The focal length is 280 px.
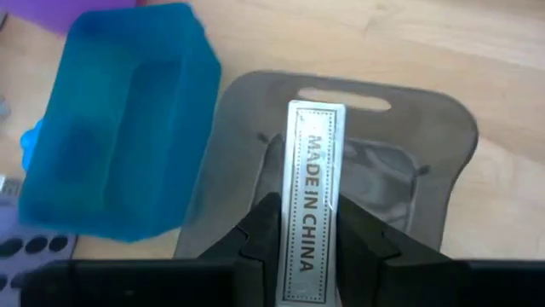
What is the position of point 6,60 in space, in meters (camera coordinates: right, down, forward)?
(-0.366, -0.128, 0.372)

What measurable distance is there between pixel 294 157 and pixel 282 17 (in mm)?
225

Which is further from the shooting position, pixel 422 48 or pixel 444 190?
pixel 422 48

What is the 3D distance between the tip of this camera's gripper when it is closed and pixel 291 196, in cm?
2.4

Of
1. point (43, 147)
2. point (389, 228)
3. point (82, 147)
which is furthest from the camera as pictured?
point (82, 147)

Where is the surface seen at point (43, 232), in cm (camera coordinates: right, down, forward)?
(-19.6, 6.5, 23.0)

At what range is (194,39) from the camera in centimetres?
20.8

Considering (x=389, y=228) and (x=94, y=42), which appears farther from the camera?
(x=94, y=42)

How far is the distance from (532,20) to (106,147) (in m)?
0.373

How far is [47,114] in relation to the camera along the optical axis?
219mm

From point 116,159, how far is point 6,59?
0.876ft

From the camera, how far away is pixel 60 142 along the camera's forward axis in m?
0.227

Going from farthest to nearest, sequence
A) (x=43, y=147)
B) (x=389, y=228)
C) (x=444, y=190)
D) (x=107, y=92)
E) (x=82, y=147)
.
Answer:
(x=107, y=92)
(x=82, y=147)
(x=43, y=147)
(x=444, y=190)
(x=389, y=228)

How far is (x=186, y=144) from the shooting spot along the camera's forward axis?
8.39 inches

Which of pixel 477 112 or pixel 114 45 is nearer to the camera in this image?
pixel 477 112

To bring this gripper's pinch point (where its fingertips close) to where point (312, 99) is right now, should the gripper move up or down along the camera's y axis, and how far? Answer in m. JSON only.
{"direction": "up", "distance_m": 0.067}

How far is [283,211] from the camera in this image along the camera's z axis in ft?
0.282

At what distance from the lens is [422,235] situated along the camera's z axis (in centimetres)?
18.7

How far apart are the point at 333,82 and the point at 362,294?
0.647 ft

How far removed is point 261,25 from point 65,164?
0.717 feet

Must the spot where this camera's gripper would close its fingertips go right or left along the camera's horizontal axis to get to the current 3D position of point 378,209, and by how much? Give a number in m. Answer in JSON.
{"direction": "right", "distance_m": 0.066}

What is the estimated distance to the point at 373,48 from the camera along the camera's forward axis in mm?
234

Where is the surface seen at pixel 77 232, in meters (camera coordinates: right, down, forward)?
(-0.145, 0.057, 0.200)

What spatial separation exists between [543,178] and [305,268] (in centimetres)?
19.8

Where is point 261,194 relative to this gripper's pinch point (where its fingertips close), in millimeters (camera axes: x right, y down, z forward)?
(-21, 15, 120)

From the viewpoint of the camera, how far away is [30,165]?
0.211 meters

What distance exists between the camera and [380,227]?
0.237 ft
